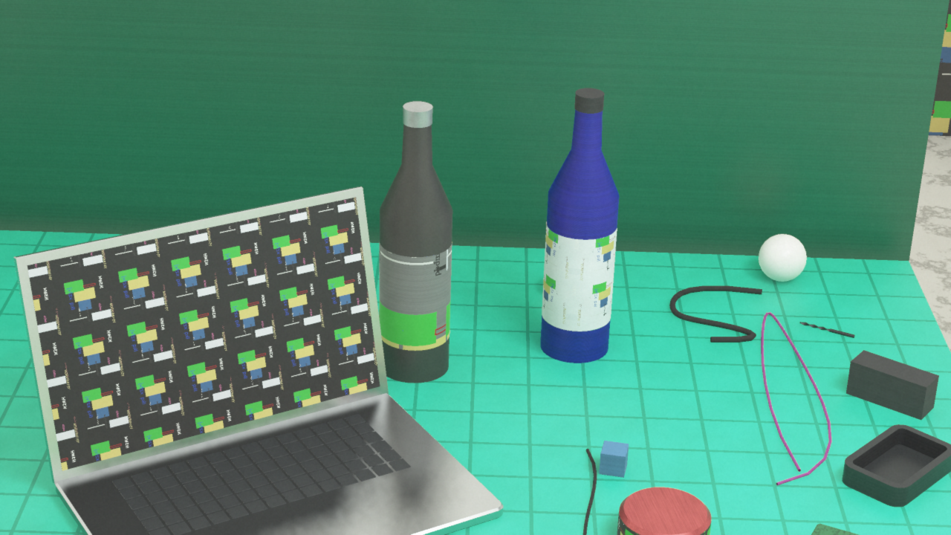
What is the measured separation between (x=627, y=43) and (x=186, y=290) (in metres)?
0.677

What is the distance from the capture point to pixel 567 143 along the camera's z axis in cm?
217.3

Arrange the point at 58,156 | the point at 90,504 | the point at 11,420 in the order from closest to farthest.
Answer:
the point at 90,504 < the point at 11,420 < the point at 58,156

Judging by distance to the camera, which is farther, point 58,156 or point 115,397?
point 58,156

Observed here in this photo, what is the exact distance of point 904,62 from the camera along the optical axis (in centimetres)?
211.8

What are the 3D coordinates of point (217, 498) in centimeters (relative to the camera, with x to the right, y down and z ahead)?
(-24.3, 21.7, 165.9)

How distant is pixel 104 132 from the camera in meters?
2.177

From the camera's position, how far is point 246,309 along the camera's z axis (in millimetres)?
1749

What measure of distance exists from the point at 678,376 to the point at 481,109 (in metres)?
0.446

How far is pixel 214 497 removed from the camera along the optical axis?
1660mm

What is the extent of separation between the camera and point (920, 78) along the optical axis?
83.73 inches

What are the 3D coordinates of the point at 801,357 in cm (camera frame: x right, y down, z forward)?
(36.1, 10.0, 195.5)

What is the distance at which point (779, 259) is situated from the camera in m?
2.096

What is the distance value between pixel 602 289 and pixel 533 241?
33.9cm

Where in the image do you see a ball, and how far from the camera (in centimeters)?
[782,257], 209.5 centimeters

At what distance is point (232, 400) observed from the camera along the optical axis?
175.5cm

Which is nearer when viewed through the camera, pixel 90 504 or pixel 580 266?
pixel 90 504

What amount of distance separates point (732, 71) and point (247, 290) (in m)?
0.706
